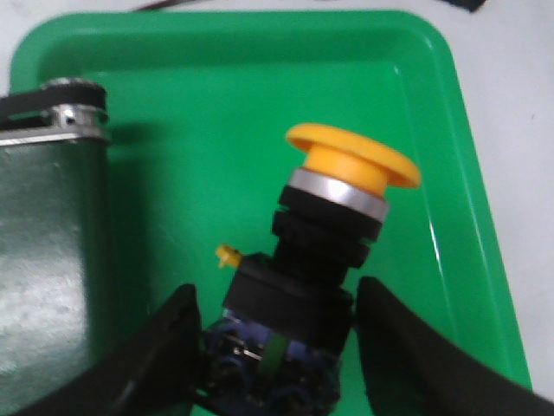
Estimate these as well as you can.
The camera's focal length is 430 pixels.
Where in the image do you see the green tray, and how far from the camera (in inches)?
(216, 95), 10.7 inches
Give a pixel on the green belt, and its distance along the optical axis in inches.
I'd need a view that shows the green belt, and this one doesn't.
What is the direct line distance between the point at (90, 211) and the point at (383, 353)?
5.4 inches.
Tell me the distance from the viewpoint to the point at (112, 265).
7.1 inches.
